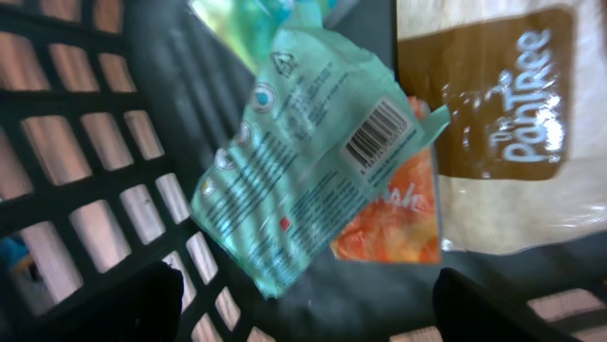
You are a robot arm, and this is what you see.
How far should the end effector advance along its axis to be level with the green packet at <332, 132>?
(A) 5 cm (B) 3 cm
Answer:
(A) 5 cm
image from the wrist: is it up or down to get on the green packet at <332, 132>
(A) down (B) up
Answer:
(B) up
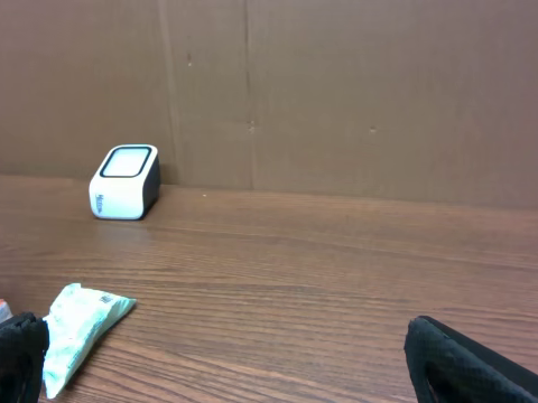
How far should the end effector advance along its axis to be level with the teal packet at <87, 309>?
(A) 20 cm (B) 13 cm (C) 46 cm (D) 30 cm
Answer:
(A) 20 cm
